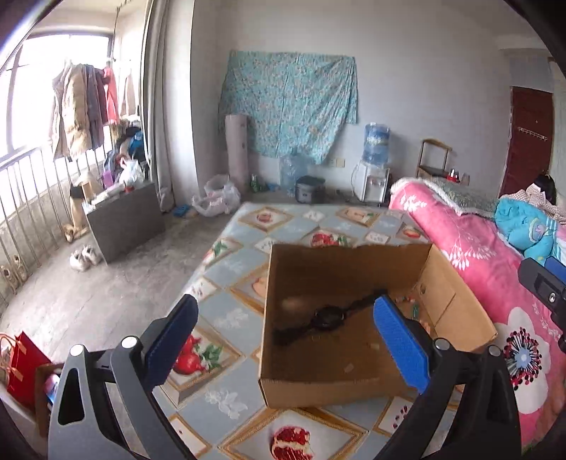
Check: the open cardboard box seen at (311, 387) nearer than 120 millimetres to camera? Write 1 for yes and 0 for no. 0
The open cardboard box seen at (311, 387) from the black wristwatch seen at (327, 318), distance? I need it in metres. Close to 0.167 metres.
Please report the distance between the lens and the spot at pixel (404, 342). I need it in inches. Around 2.8 inches.
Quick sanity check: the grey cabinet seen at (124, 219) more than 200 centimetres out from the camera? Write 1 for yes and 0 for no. 0
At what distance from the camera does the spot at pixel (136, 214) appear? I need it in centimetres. Around 123.9 centimetres.
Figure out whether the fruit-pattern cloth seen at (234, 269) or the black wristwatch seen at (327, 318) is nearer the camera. I'd say the black wristwatch.
